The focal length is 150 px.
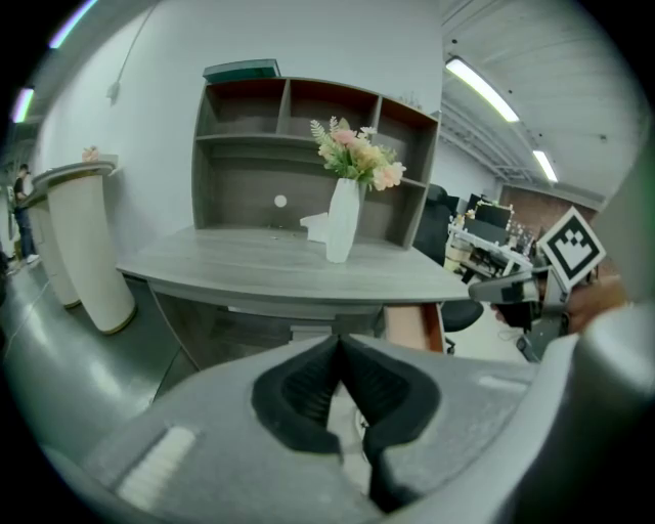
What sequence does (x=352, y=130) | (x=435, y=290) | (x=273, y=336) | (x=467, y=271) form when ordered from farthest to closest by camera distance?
1. (x=467, y=271)
2. (x=273, y=336)
3. (x=352, y=130)
4. (x=435, y=290)

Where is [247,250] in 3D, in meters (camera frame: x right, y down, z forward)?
(-0.235, -0.026, 0.391)

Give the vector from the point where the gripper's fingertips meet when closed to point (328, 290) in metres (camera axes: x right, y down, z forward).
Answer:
(-0.018, 0.005, 0.181)

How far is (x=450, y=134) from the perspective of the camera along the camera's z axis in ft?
7.241

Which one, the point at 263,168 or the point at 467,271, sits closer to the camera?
the point at 263,168

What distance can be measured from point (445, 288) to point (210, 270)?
0.569m

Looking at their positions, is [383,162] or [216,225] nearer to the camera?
[383,162]

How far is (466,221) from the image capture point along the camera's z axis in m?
1.982

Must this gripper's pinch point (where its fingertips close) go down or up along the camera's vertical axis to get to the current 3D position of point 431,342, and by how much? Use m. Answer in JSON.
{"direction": "down", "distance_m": 0.195}

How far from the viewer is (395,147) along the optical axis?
0.534m

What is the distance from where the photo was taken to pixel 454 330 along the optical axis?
61.2 cm

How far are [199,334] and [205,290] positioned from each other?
1.477 ft

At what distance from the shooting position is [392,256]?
0.520 metres

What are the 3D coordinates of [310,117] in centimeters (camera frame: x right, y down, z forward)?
(-8.4, -53.5, 45.5)

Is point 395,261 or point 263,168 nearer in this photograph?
point 395,261

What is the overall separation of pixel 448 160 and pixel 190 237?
4359 millimetres

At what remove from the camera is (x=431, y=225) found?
0.977 m

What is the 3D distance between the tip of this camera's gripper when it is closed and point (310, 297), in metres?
0.164

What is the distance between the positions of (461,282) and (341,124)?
54.1cm

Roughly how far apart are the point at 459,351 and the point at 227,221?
168.2cm

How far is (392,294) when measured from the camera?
307 millimetres

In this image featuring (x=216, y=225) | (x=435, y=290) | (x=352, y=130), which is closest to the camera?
(x=435, y=290)

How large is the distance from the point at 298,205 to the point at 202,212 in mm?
389

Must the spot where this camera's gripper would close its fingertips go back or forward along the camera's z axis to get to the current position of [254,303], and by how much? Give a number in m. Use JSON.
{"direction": "forward", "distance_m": 0.195}

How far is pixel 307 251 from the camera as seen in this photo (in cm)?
44.5

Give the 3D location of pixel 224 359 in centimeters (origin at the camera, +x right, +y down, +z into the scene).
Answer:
(-58.3, 54.0, 64.6)

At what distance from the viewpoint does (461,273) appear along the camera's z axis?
7.527 feet
